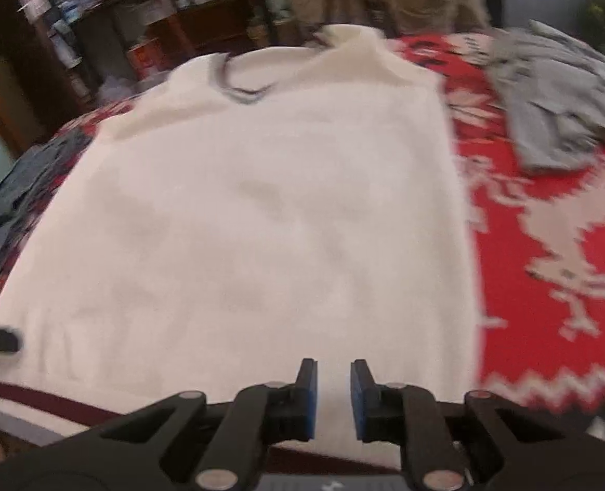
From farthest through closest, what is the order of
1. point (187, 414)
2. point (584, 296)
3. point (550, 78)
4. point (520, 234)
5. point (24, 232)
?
point (24, 232)
point (550, 78)
point (520, 234)
point (584, 296)
point (187, 414)

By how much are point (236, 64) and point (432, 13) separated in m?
0.64

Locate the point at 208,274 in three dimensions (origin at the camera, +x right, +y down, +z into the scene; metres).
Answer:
(-0.063, 0.019, 0.252)

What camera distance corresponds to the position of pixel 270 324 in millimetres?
212

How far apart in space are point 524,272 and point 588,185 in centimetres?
10.5

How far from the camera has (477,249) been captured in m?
0.21

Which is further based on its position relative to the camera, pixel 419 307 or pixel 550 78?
pixel 550 78

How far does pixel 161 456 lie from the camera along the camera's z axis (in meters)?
0.06

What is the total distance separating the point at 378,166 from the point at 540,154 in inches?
4.98

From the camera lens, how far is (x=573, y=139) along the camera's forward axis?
0.24 meters

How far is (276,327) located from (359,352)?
0.164 feet

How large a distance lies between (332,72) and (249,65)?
176 millimetres

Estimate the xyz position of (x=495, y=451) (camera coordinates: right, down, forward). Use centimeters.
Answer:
(3.6, 3.8, 5.8)

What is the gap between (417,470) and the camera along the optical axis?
0.06 m

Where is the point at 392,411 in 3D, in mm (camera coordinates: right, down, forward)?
(22, 41, 88)

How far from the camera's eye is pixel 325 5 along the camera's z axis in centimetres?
97.8

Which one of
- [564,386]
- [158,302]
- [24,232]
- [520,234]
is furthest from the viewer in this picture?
[24,232]

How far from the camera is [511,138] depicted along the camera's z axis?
0.911 ft

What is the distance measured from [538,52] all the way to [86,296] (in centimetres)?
47.6

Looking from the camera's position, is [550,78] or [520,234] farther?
[550,78]

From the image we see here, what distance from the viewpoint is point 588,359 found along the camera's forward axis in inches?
5.83

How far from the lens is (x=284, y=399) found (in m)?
0.10

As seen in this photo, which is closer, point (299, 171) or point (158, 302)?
point (158, 302)
